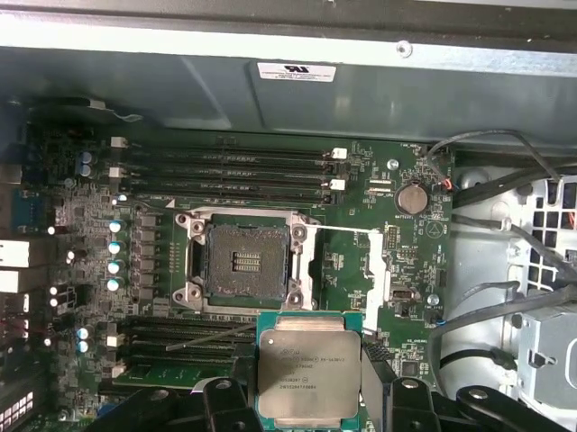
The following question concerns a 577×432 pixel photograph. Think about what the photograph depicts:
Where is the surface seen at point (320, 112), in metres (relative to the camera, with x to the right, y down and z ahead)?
(0.018, -0.061, 0.199)

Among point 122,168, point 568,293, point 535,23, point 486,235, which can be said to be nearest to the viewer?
point 535,23

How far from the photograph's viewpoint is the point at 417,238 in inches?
10.06

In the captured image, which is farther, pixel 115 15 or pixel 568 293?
pixel 568 293

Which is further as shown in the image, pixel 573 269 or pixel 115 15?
pixel 573 269

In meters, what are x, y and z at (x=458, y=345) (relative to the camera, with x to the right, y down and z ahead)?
(0.129, 0.095, 0.269)

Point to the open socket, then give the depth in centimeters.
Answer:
(246, 263), 25.2 centimeters

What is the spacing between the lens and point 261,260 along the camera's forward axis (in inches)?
9.91

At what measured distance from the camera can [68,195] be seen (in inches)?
10.06

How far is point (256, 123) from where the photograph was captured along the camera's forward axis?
9.11 inches

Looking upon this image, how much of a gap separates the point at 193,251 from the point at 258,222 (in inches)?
1.98

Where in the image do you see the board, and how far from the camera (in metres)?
(361, 172), 0.254 metres

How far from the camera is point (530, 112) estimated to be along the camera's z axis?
0.565ft

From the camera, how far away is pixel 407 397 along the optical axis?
9.9 cm

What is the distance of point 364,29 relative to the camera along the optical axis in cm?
10.2

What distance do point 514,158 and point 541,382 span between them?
0.534 feet

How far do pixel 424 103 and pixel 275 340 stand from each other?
0.425ft

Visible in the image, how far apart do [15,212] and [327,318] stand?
0.23 metres

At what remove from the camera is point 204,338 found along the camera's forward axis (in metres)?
0.26

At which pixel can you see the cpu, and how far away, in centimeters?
[307, 376], 14.6 centimeters
